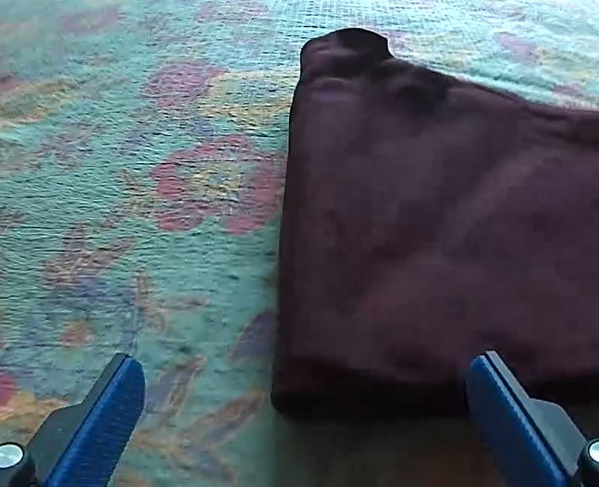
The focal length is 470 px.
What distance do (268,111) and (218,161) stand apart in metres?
0.06

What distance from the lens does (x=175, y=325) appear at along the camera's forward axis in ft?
0.62

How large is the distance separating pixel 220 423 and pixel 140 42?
34.5 cm

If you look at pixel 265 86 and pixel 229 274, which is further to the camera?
pixel 265 86

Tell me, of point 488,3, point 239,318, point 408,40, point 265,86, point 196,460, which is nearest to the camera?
point 196,460

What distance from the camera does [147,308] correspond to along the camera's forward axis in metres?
0.19

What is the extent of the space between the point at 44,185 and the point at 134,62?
156 mm

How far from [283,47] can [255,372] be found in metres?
0.29

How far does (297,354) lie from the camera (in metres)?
0.15

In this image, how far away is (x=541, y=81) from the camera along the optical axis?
1.228 ft

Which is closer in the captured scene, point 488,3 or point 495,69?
point 495,69

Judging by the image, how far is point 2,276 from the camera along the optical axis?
199 mm

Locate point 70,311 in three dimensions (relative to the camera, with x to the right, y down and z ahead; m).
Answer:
(-0.102, 0.031, 0.189)

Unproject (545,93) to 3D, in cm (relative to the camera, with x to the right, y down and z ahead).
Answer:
(21.8, -13.2, 35.6)

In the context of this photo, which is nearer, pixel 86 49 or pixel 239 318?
pixel 239 318

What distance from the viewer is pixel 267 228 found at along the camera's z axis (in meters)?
0.23

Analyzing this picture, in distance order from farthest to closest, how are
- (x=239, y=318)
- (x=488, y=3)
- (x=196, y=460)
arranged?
(x=488, y=3) → (x=239, y=318) → (x=196, y=460)

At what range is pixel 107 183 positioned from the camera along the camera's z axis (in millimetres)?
246

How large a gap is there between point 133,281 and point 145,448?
0.08 meters

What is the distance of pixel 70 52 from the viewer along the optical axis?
0.36 meters

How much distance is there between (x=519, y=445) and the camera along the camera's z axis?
0.08 metres

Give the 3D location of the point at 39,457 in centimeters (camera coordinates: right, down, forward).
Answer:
(-5.0, 4.1, 7.2)
